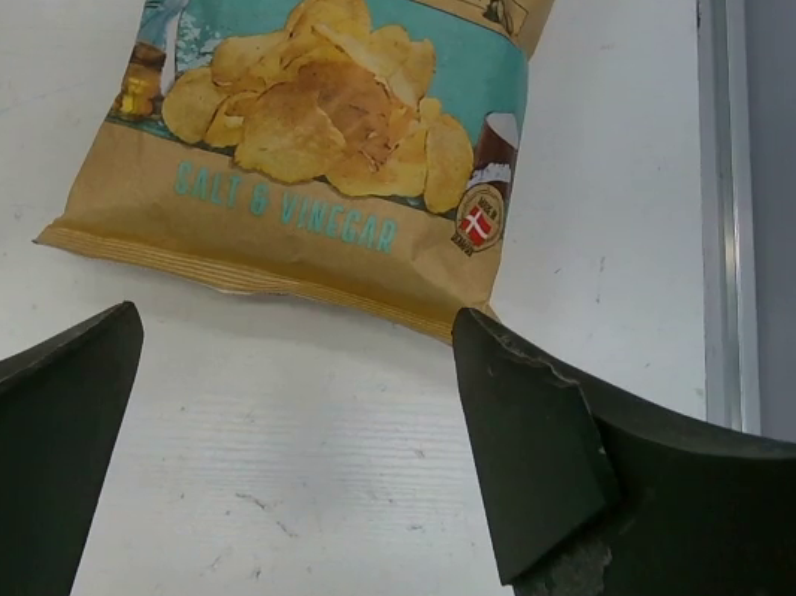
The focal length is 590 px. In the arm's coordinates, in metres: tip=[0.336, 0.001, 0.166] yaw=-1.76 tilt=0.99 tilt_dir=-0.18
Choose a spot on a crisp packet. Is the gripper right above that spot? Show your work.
Crisp packet: at (335, 99)
Spot straight below the gripper: (311, 319)
Gap right in the picture ≈ 0.011 m
Gap up in the picture ≈ 0.087 m
Picture right, in the arm's axes = (cos(yaw), sin(yaw)) = (cos(-1.76), sin(-1.76)) = (-0.188, -0.982)
Picture up, in the arm's axes = (-sin(yaw), cos(yaw)) = (0.982, -0.188)
Move = gap right × picture right + gap up × picture up = 0.011 × (-0.188, -0.982) + 0.087 × (0.982, -0.188) = (0.083, -0.027) m
Goal = tip + move = (0.336, 0.001) + (0.083, -0.027) = (0.419, -0.026) m
Distance to move = √(0.083² + (-0.027)²) = 0.087 m
Lined up (within 0.02 m)? 0.087 ≥ 0.02, so no
